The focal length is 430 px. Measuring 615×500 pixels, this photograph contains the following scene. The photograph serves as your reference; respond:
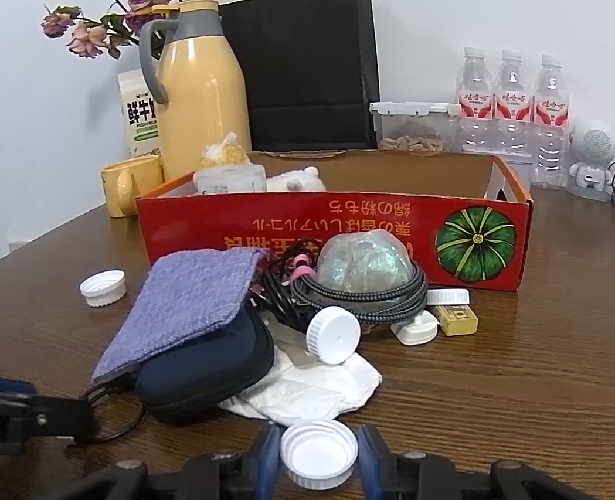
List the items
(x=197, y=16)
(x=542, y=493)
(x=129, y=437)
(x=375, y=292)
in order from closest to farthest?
(x=542, y=493)
(x=129, y=437)
(x=375, y=292)
(x=197, y=16)

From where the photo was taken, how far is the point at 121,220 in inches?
24.09

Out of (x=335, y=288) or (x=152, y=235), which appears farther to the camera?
(x=152, y=235)

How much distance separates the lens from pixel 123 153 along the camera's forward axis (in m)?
0.969

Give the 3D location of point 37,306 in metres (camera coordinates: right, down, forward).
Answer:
(-0.257, 0.043, 0.357)

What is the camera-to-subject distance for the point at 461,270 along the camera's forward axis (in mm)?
315

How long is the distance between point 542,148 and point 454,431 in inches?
23.40

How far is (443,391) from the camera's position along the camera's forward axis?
0.695 ft

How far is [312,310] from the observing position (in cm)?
24.2

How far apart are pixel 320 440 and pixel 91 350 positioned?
0.213m

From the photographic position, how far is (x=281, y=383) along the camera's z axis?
213 millimetres

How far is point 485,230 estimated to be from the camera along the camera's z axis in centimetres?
29.8

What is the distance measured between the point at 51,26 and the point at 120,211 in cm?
46.0

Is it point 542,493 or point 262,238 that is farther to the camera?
point 262,238

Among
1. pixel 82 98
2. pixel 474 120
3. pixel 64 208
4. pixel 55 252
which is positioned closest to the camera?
pixel 55 252

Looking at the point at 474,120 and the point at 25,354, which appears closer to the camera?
the point at 25,354

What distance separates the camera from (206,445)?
18.8cm

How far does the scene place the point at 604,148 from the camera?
566 mm

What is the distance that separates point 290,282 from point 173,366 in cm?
11.7

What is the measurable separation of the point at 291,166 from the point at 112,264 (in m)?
0.255

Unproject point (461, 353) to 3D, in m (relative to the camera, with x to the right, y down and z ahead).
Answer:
(0.091, 0.059, 0.242)

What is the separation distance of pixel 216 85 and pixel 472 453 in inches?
22.44

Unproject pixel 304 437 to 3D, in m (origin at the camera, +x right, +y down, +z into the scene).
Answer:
(-0.001, 0.061, 0.134)
